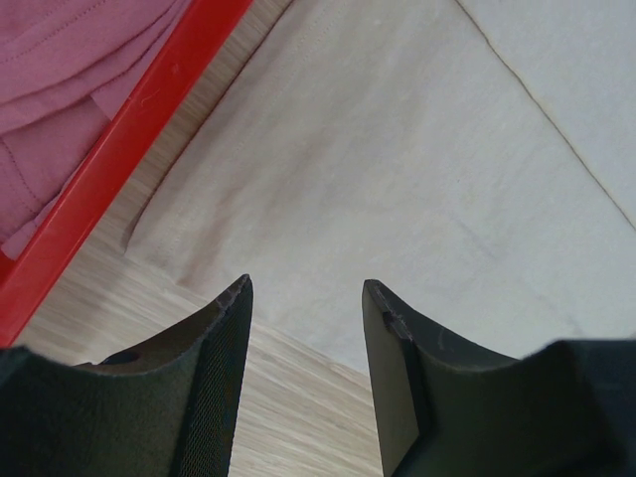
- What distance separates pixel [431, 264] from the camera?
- Roughly 26.8 centimeters from the viewpoint.
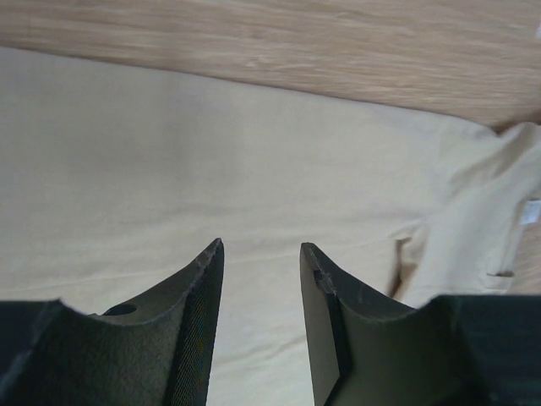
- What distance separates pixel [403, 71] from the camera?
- Roughly 24.7 centimeters from the viewpoint.
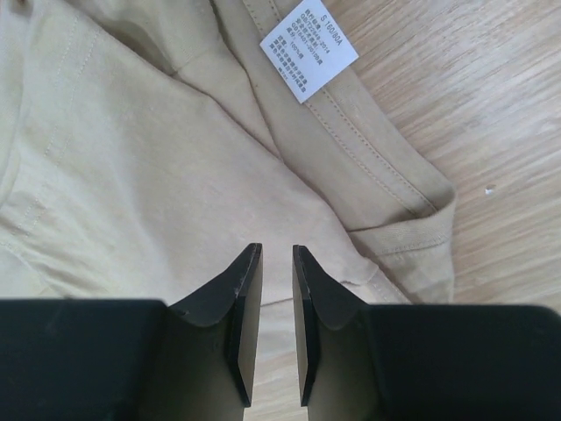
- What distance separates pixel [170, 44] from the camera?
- Roughly 15.3 centimeters from the viewpoint.
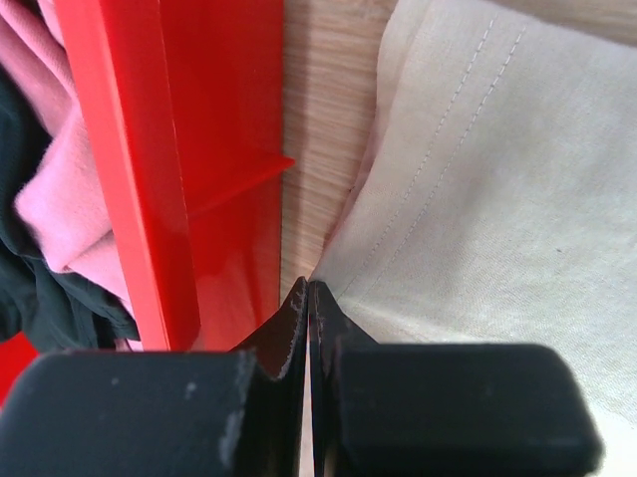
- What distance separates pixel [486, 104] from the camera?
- Roughly 10.9 centimeters from the viewpoint.
